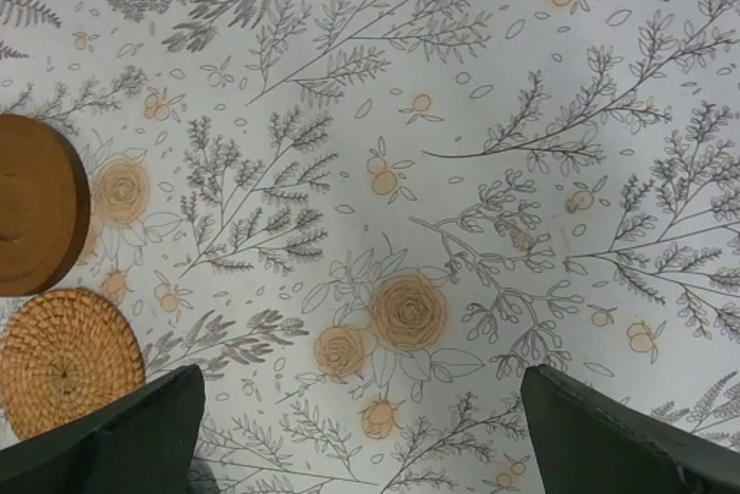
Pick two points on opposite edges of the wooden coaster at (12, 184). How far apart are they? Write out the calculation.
True span ≈ 10.6 cm
Edges: (12, 116), (12, 295)
Span in the image = 295 - 116 = 179 px
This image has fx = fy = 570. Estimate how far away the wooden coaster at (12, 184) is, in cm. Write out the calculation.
Depth = focal length · true span / span in the image = 570 · 10.6 / 179 = 33.8 cm
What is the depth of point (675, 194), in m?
0.247
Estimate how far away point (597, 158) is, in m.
0.255
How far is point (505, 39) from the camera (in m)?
0.264
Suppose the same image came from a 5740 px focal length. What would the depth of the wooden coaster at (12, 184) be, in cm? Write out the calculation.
Depth = focal length · true span / span in the image = 5740 · 10.6 / 179 = 339.9 cm
